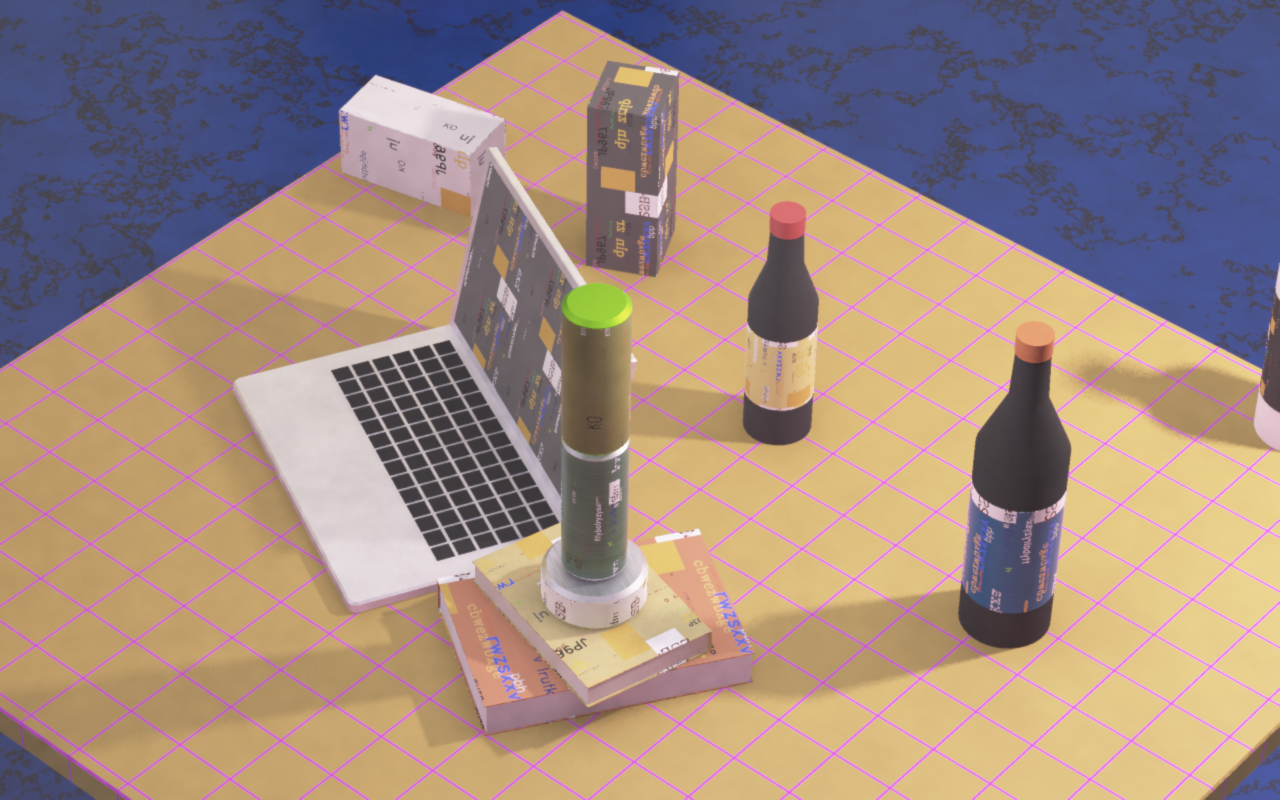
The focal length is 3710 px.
**Question:** Figure out whether the can at (x=596, y=368) or the box at (x=418, y=143) is nearer the camera.
1: the can
2: the box
**Answer:** 1: the can

**Question:** If I'm looking through this camera, how far away is pixel (x=554, y=701)?
1: 18.6 feet
2: 9.6 feet
3: 5.0 feet
**Answer:** 2: 9.6 feet

**Question:** Taking 6 feet as the threshold, is the bottle at (x=781, y=336) beyond it from the camera?
1: No
2: Yes
**Answer:** 2: Yes

